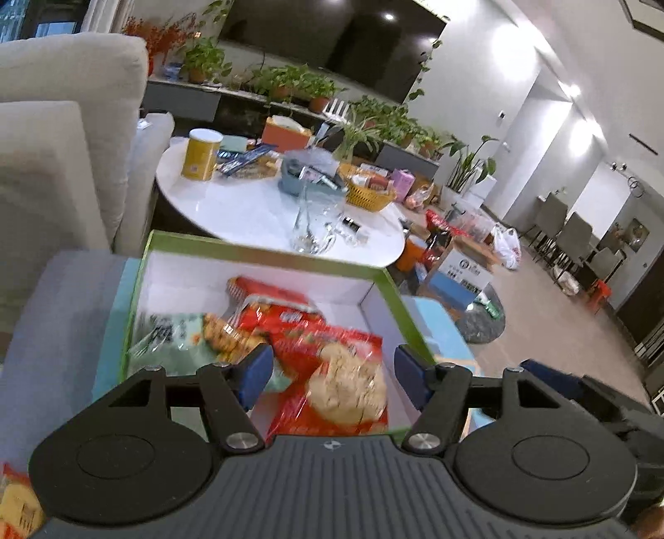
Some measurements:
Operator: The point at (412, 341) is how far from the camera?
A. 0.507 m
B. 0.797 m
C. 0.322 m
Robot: C. 0.322 m
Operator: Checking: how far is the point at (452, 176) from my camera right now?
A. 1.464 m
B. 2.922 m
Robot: B. 2.922 m
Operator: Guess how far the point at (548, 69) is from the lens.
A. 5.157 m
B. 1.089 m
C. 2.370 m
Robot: C. 2.370 m
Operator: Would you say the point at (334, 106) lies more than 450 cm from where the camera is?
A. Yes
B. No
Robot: B. No
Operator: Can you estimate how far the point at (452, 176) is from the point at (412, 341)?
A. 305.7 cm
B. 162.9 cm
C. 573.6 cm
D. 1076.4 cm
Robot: A. 305.7 cm
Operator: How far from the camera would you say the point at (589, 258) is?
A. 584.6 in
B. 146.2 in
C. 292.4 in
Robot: B. 146.2 in
